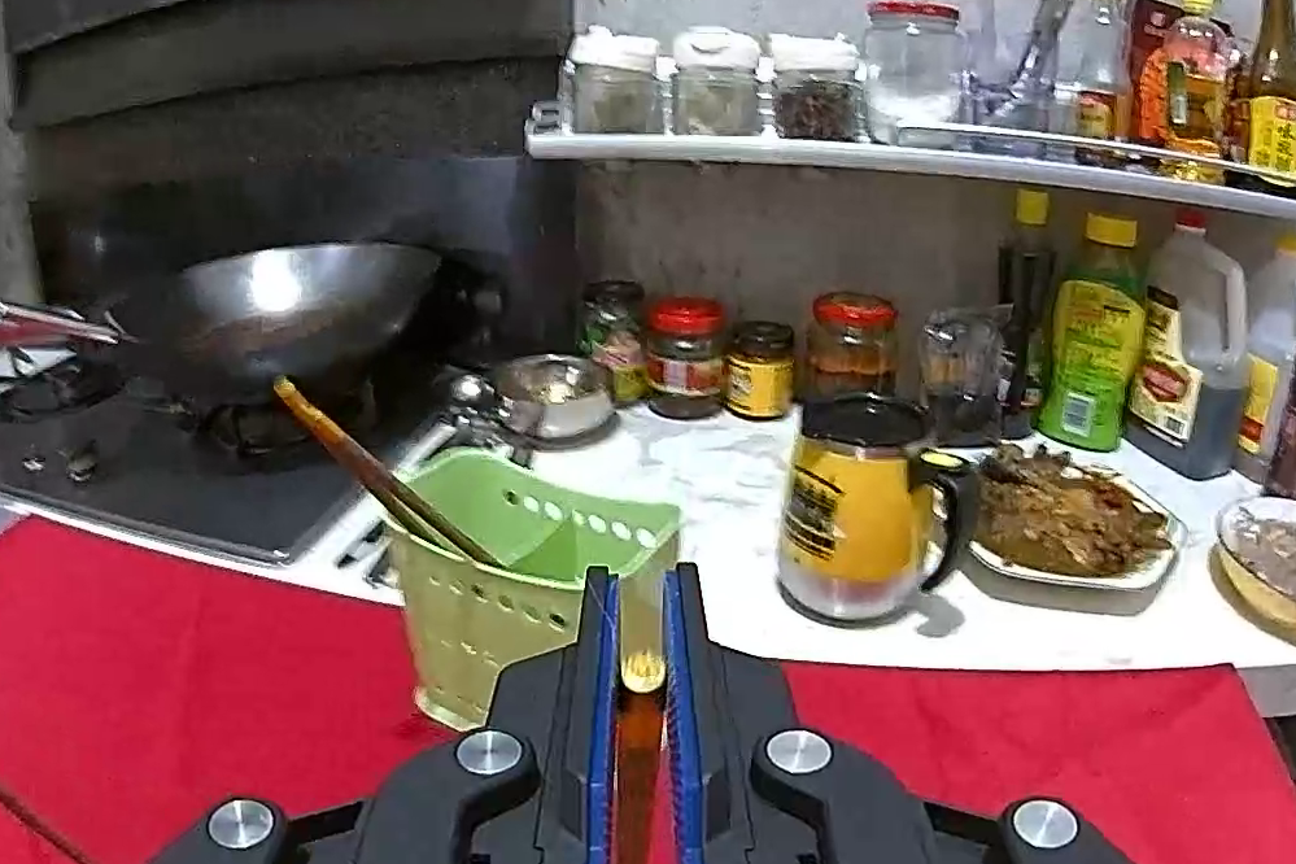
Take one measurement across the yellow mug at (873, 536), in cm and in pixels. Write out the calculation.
Physical size ~ 14.5 cm
Endpoints: (859, 619), (898, 400)
Apparent size = sqrt((898 - 859)**2 + (619 - 400)**2) = 222 px
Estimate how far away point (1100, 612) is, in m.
0.488
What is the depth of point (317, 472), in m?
0.680
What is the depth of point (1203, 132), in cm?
57.3
